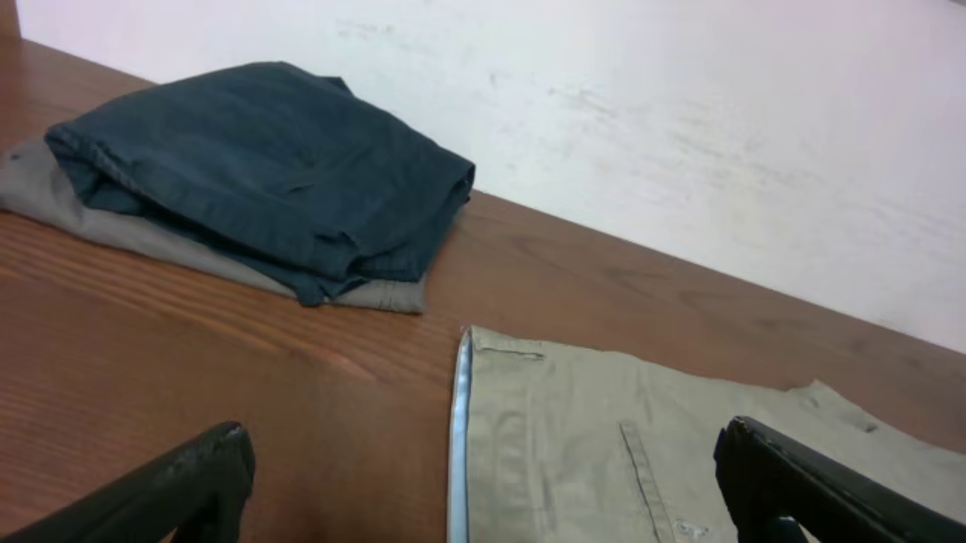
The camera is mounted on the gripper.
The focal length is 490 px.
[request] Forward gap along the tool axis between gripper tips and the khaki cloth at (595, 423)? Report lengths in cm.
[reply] About 17.9 centimeters.
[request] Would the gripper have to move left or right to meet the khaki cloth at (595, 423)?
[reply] Right.
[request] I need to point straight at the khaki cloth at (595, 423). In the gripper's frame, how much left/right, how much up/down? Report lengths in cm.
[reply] Right: 7.3 centimeters, down: 16.2 centimeters.
